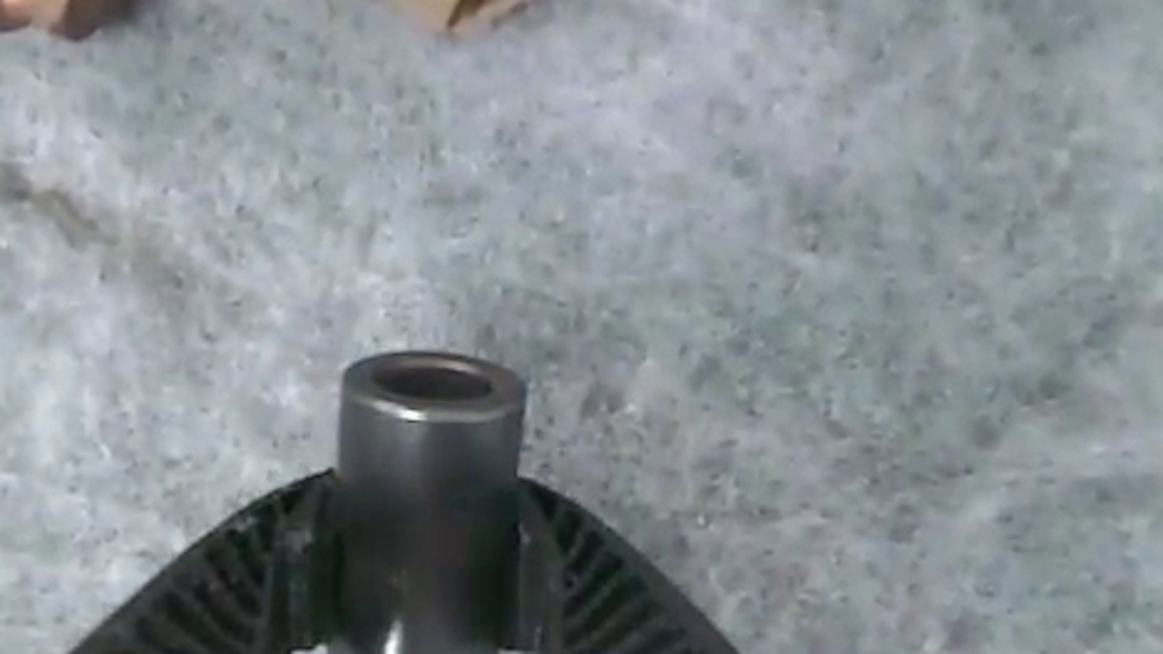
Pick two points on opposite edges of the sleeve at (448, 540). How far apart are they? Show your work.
Physical span ≈ 1.9 cm
Edge pixels: (334, 540), (518, 540)
Span in pixels = 518 - 334 = 184 px
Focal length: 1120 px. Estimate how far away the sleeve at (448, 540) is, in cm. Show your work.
Depth = focal length * physical span / span in pixels = 1120 * 1.9 / 184 = 11.6 cm
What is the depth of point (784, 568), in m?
0.142
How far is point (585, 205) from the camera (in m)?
0.138
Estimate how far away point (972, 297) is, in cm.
14.2
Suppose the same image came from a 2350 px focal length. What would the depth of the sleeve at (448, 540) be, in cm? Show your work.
Depth = focal length * physical span / span in pixels = 2350 * 1.9 / 184 = 24.3 cm
